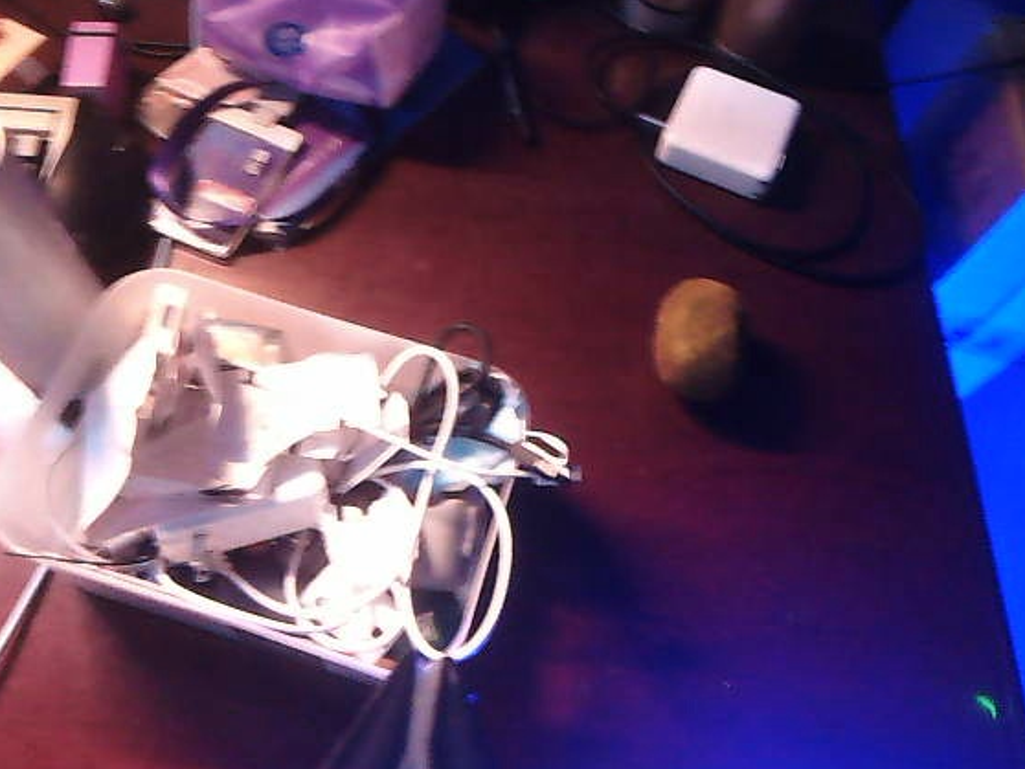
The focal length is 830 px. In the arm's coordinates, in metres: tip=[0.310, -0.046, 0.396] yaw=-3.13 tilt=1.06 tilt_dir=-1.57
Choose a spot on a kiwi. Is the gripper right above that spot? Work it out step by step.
Kiwi: at (698, 338)
Spot straight below the gripper: below the image
Gap right in the image ≈ 0.125 m
Gap up in the image ≈ 0.231 m
Image right, in the arm's axes = (cos(yaw), sin(yaw)) = (cos(-3.13), sin(-3.13)) = (-1.000, -0.012)
Image up, in the arm's axes = (-sin(yaw), cos(yaw)) = (0.012, -1.000)
Move = gap right * image right + gap up * image up = 0.125 * (-1.000, -0.012) + 0.231 * (0.012, -1.000) = (-0.122, -0.233) m
Target = tip + move = (0.310, -0.046) + (-0.122, -0.233) = (0.188, -0.279) m
Distance to move = sqrt((-0.122)^2 + (-0.233)^2) = 0.263 m
Lined up (within 0.02 m)? 0.263 >= 0.02, so no
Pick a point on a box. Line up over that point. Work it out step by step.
Box: at (41, 443)
Spot straight below the gripper: below the image
Gap right in the image ≈ -0.203 m
Gap up in the image ≈ 0.143 m
Image right, in the arm's axes = (cos(yaw), sin(yaw)) = (cos(-3.13), sin(-3.13)) = (-1.000, -0.012)
Image up, in the arm's axes = (-sin(yaw), cos(yaw)) = (0.012, -1.000)
Move = gap right * image right + gap up * image up = -0.203 * (-1.000, -0.012) + 0.143 * (0.012, -1.000) = (0.205, -0.141) m
Target = tip + move = (0.310, -0.046) + (0.205, -0.141) = (0.515, -0.187) m
Distance to move = sqrt(0.205^2 + (-0.141)^2) = 0.249 m
Already lined up (within 0.02 m)? 0.249 >= 0.02, so no
